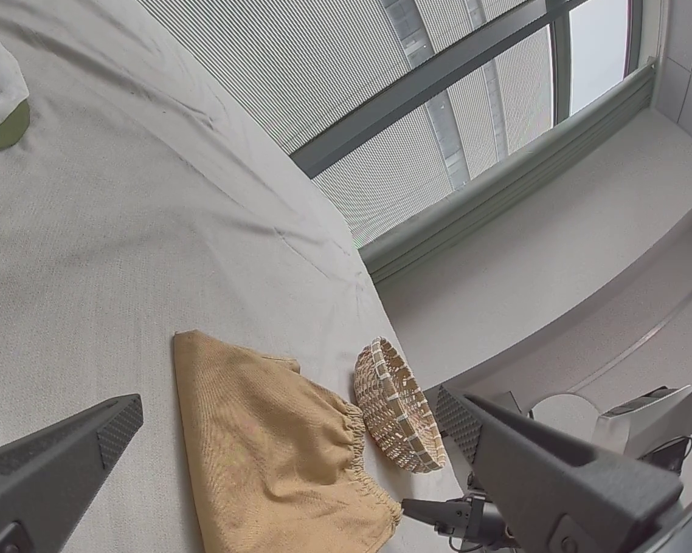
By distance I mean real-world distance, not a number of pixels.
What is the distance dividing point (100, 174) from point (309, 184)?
3.615ft

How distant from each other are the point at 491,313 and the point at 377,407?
1.66 metres

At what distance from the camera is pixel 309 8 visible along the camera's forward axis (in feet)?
2.94

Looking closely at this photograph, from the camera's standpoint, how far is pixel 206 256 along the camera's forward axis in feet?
1.20

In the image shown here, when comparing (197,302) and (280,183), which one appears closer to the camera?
(197,302)

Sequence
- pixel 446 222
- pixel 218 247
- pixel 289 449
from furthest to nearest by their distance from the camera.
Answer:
pixel 446 222 > pixel 218 247 > pixel 289 449

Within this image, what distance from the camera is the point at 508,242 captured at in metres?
2.01

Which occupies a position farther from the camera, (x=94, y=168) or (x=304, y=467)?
(x=304, y=467)

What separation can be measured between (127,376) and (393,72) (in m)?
1.49

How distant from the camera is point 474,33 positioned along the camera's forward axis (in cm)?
121.4

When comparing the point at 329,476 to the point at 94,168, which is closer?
the point at 94,168

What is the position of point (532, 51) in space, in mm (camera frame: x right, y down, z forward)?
(1050, -1128, 1328)

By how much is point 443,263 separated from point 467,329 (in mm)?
460

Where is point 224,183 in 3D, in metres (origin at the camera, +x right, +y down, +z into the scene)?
(-0.210, -0.162, 0.504)

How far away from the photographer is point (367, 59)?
1155 millimetres

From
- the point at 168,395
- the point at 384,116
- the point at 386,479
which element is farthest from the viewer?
the point at 384,116

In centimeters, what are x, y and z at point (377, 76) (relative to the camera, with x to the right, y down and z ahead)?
(16.9, -87.2, 124.1)

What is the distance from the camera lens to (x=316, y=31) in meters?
0.98

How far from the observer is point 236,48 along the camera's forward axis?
907 mm

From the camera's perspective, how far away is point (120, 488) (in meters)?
0.15

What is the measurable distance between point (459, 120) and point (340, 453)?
162.4 centimetres

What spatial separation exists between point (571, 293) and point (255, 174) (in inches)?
77.11

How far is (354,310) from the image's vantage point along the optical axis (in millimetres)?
870
